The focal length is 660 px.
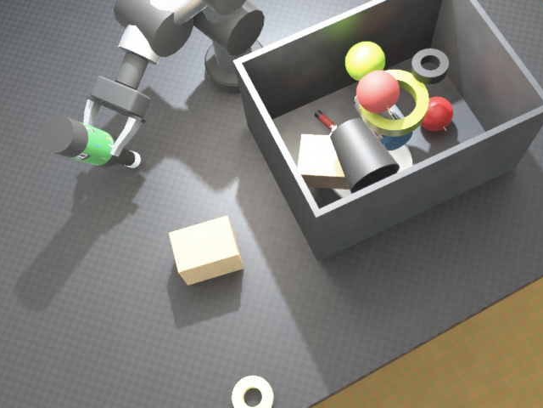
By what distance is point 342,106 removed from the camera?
1258 mm

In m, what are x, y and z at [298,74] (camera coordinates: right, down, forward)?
(0.047, -0.228, 1.158)

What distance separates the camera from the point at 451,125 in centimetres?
122.6

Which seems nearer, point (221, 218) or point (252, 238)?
point (221, 218)

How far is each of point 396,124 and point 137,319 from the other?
0.551m

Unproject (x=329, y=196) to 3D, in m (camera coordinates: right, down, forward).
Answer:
(0.105, -0.013, 1.191)

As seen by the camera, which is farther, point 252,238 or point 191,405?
point 252,238

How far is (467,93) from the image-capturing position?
3.995 ft

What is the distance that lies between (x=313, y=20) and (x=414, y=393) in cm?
108.1

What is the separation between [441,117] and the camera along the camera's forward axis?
3.848 ft

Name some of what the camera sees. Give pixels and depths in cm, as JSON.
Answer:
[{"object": "cup", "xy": [361, 155], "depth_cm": 100.1}, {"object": "box", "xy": [205, 251], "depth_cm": 108.5}, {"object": "battery", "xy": [325, 120], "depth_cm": 122.9}]

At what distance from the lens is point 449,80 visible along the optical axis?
4.141 ft

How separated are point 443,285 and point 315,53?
451 mm

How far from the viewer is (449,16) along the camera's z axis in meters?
1.157

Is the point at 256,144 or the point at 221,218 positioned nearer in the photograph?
the point at 221,218

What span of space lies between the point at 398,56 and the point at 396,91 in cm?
24.5

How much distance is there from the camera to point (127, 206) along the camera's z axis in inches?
47.88

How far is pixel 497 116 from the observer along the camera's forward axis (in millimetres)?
1146
